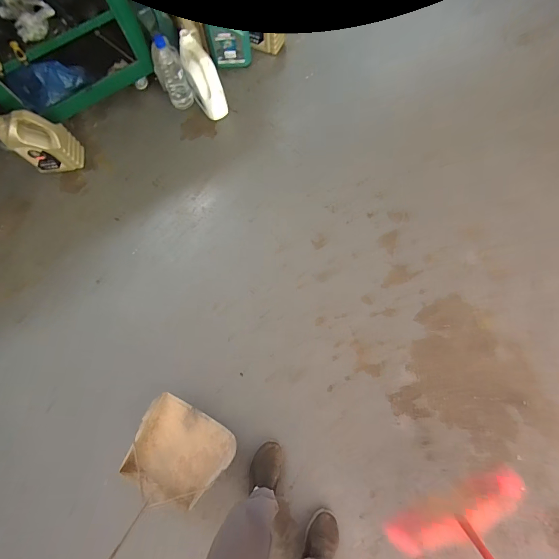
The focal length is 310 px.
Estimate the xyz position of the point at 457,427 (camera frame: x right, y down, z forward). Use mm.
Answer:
(644, 536, 1108)

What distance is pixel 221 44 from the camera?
4.516ft

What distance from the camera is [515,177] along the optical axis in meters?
1.366

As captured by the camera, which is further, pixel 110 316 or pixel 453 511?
pixel 110 316

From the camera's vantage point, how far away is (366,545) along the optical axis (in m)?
1.037

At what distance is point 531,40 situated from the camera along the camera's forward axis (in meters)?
1.500

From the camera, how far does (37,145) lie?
122.1cm

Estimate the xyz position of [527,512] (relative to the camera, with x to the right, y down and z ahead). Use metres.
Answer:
(0.853, 0.799, 1.053)

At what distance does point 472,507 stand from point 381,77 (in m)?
1.700

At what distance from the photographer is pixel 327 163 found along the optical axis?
4.564 feet

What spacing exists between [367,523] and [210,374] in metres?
0.748

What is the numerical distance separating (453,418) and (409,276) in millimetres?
545

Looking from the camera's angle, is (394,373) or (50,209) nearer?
(394,373)

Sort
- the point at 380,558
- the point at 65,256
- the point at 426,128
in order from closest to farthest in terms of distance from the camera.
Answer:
the point at 380,558 < the point at 65,256 < the point at 426,128

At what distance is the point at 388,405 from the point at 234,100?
1513mm

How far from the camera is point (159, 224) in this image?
1332mm

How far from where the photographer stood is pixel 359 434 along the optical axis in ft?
3.656

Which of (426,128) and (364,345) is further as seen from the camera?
(426,128)

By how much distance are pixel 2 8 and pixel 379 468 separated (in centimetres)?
211.3

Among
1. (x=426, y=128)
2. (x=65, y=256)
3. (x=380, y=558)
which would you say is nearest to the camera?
(x=380, y=558)

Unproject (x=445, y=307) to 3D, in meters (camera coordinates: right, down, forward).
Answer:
(0.654, 0.109, 1.206)

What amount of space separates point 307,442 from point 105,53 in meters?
1.794

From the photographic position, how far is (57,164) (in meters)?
1.330
